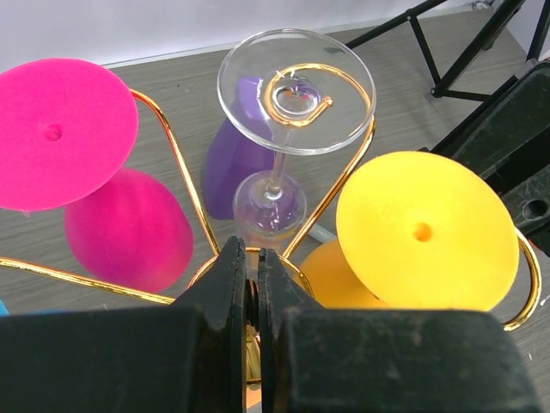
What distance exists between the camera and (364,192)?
0.520 ft

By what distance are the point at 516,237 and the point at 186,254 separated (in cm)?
20.6

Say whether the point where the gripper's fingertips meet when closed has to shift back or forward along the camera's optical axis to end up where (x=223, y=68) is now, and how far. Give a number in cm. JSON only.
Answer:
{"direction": "forward", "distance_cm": 2.4}

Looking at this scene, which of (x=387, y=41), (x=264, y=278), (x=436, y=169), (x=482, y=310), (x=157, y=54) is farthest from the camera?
(x=387, y=41)

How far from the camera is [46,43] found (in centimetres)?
52.9

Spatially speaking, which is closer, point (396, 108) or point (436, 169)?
point (436, 169)

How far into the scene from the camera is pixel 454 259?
15.1cm

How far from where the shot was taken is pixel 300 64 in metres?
0.179

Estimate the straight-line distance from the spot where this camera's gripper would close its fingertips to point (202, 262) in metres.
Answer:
0.347

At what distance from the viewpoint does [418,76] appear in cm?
68.5

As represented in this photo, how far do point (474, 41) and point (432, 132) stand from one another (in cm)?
14.7

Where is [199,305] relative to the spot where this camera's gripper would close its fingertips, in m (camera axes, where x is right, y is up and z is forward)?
(-0.009, -0.003, -0.066)

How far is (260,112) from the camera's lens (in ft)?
0.556

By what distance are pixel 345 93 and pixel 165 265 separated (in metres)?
0.168

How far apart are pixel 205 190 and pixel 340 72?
1.148ft

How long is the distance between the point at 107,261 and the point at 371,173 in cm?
16.8

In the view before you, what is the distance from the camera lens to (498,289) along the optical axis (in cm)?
14.6

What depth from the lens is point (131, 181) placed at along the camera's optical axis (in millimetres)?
213

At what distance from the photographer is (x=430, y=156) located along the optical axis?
16.9 centimetres

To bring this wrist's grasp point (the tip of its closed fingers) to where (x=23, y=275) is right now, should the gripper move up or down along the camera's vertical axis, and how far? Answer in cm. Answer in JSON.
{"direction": "down", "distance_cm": 6.6}

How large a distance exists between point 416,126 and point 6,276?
0.639 meters

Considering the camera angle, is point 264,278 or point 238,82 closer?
point 264,278

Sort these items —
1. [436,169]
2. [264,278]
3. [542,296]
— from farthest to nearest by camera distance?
[542,296] > [436,169] > [264,278]

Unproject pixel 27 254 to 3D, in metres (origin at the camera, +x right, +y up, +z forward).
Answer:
(-0.310, -0.060, 0.451)

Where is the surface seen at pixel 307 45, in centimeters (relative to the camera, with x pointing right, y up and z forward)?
(1.6, 8.0, 18.4)

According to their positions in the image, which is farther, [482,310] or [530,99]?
[530,99]

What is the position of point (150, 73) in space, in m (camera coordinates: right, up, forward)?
(-0.201, 0.215, 0.592)
